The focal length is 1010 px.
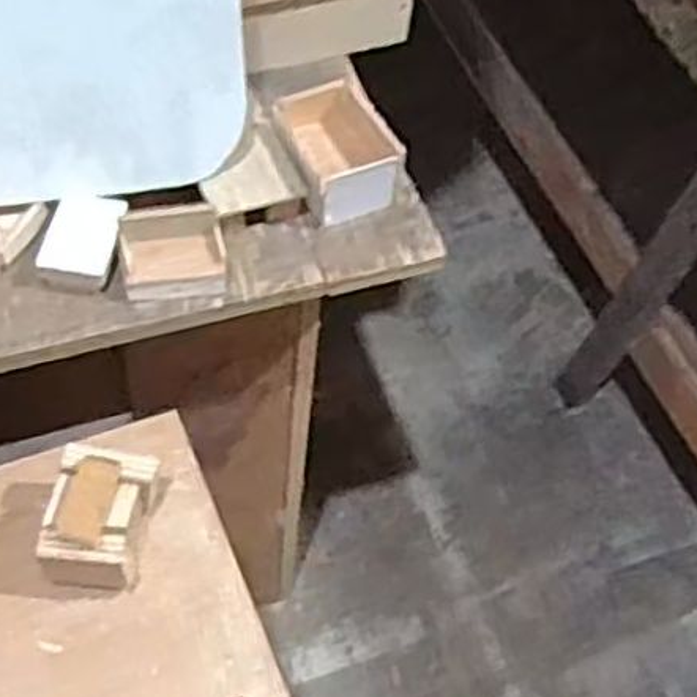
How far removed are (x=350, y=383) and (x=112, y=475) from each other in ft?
3.207

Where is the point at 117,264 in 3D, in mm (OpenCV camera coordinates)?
(-160, -59, 697)

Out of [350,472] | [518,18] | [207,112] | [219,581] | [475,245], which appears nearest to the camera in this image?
[219,581]

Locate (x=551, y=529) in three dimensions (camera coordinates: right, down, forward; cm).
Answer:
(29.8, 26.8, 152.2)

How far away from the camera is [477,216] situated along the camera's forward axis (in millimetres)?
1880

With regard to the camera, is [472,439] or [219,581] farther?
[472,439]

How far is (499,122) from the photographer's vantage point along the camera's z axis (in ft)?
6.052

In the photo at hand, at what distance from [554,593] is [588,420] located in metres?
0.295

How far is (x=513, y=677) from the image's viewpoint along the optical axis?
1.400m

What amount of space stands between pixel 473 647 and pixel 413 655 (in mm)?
85

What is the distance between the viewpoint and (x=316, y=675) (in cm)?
135.1

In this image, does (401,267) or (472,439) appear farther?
(472,439)

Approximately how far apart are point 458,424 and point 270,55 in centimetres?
86.3

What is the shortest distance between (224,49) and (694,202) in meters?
0.851

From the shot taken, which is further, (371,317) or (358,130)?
(371,317)

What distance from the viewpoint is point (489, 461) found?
1.563 m

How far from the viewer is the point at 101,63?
670mm

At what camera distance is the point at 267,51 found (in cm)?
83.6

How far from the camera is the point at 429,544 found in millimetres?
1472

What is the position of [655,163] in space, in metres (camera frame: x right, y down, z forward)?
(0.528, -0.319, 1.839)

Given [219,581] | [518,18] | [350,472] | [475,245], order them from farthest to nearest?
[518,18] > [475,245] > [350,472] > [219,581]

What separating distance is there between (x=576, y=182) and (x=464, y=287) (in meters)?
0.240

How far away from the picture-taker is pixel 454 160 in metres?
1.907
